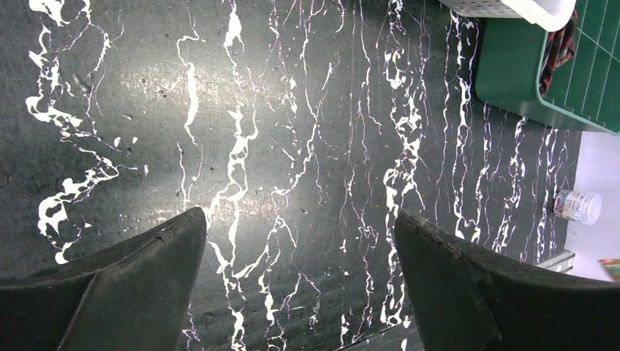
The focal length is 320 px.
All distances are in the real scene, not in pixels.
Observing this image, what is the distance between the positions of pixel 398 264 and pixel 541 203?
1.231 ft

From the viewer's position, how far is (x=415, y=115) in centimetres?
38.2

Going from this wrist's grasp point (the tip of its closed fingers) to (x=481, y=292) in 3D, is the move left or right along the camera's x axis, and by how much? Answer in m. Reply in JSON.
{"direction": "right", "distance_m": 0.046}

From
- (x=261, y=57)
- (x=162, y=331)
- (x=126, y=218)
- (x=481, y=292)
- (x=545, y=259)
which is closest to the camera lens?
(x=481, y=292)

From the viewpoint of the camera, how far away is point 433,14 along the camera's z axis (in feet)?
1.222

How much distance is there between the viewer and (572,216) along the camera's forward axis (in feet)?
1.946

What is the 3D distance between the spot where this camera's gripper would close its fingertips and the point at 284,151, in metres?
0.158

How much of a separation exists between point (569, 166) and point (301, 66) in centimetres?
63.7

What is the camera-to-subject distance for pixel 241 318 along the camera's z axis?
1.001 feet

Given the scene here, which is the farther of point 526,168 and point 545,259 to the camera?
point 545,259

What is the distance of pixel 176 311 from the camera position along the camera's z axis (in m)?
0.115

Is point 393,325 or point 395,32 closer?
point 395,32

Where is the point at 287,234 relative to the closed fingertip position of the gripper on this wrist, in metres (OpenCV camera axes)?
(-0.014, 0.038, 0.168)

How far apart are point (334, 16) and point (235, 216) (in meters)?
0.214

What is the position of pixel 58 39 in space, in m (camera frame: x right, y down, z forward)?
(-0.162, -0.092, 0.205)

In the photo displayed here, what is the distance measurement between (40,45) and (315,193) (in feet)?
0.795

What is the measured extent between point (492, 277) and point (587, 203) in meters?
0.692

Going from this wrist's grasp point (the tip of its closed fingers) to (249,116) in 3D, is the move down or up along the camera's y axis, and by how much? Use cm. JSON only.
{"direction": "up", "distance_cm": 7.2}

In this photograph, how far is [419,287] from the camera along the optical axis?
0.118 meters

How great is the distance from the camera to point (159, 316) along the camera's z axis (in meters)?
0.102

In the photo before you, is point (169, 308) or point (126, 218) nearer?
point (169, 308)

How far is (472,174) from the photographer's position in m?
0.461

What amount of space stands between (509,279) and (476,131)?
44.1 centimetres

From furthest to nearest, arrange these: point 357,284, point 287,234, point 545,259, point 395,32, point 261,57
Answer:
1. point 545,259
2. point 357,284
3. point 395,32
4. point 287,234
5. point 261,57

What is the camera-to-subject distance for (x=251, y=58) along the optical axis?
271 mm

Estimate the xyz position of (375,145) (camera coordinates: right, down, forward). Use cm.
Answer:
(8.0, -3.8, 35.7)

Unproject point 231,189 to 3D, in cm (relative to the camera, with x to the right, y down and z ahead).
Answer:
(-6.5, 1.0, 28.1)
